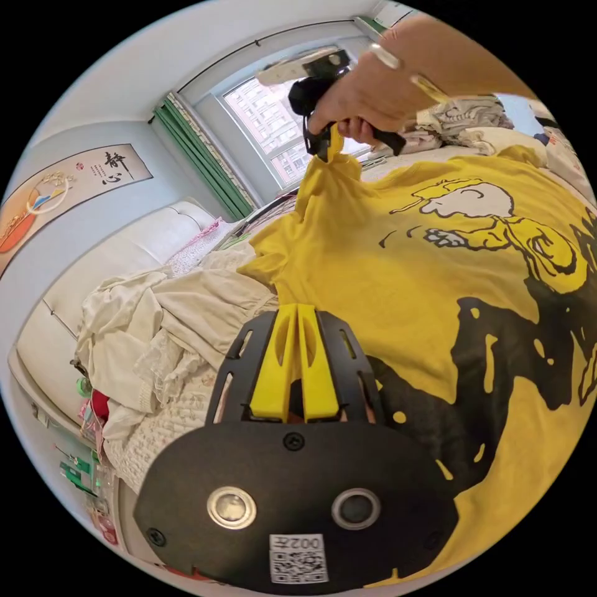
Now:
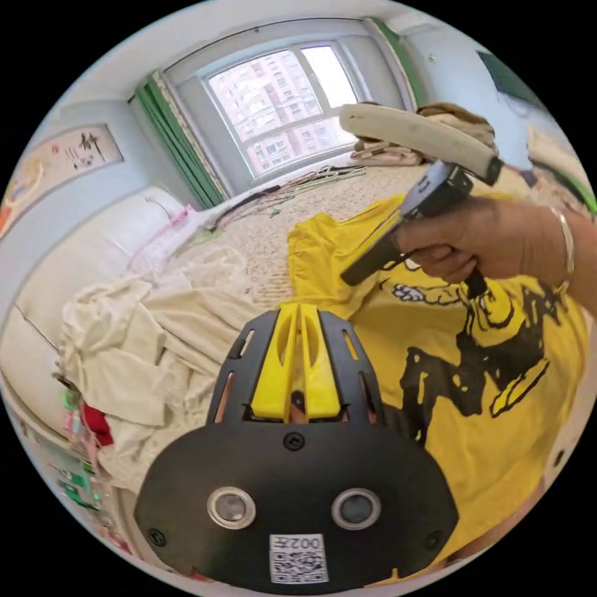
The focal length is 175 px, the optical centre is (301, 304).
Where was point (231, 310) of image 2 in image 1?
[230, 285]
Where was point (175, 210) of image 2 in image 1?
[206, 222]
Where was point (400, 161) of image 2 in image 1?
[420, 145]
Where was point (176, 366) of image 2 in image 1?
[164, 344]
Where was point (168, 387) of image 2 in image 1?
[152, 365]
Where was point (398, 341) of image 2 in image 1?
[442, 297]
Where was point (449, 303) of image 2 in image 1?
[499, 247]
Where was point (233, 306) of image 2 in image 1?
[232, 282]
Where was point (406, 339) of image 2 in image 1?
[453, 293]
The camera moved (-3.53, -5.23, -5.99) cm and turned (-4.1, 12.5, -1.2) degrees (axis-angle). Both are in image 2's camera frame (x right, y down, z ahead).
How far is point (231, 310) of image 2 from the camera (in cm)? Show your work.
In image 1: (230, 285)
Lens distortion: small
With the camera's turn undone = (230, 285) rotated by (4.1, -12.5, 1.2) degrees = (180, 267)
Parallax in x = 180 − 231 = -51 px
Pixels from centre = 180 − 301 = -121 px
Depth = (focal length × move right − pixels from centre × move ahead) / parallax = (175 × (-3.53) − (-121) × (-5.99)) / (-51) = (-617.75 − 724.79) / (-51) = -1342.54 / (-51) = 26.3 cm
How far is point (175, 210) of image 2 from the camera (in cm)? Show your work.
In image 1: (206, 222)
Lens distortion: too large to triangulate
Estimated depth ≈ 120.3 cm
